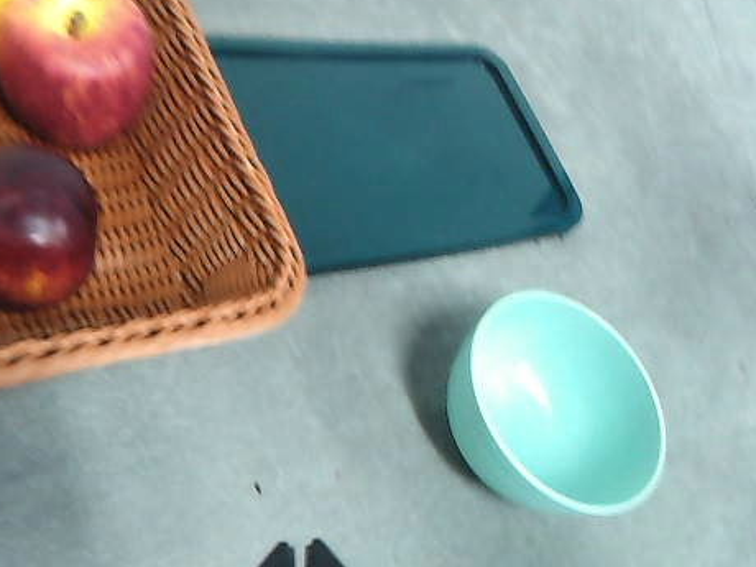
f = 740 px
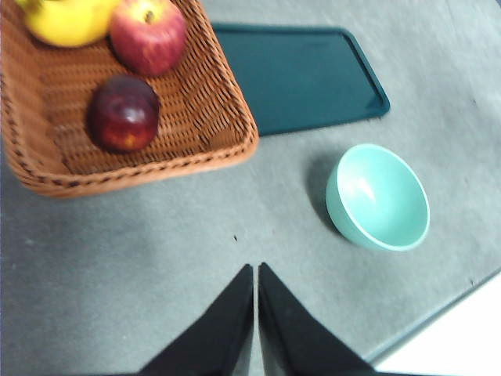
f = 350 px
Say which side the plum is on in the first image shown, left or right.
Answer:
Left
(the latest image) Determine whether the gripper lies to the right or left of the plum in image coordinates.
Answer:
Right
